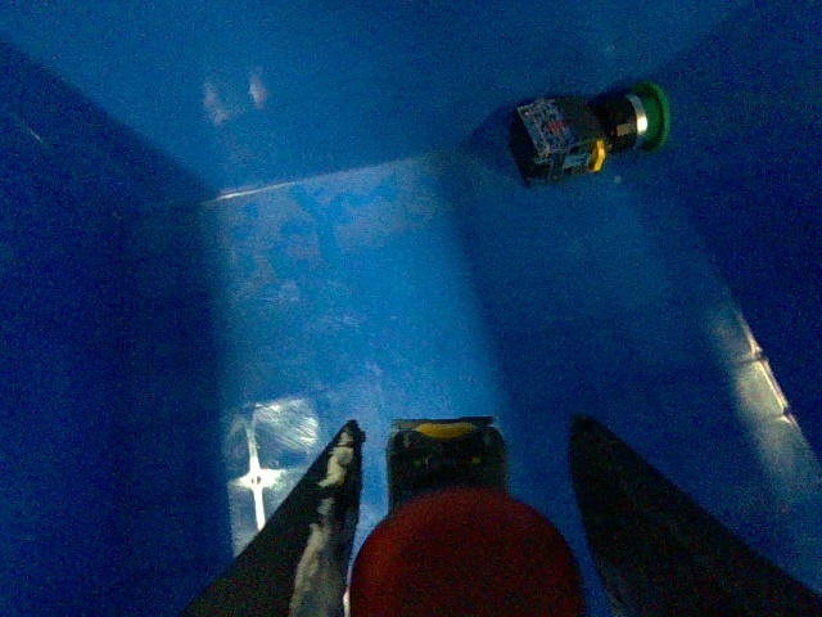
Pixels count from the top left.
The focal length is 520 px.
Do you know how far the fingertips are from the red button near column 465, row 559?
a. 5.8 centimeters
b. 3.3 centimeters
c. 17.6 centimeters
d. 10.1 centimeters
b
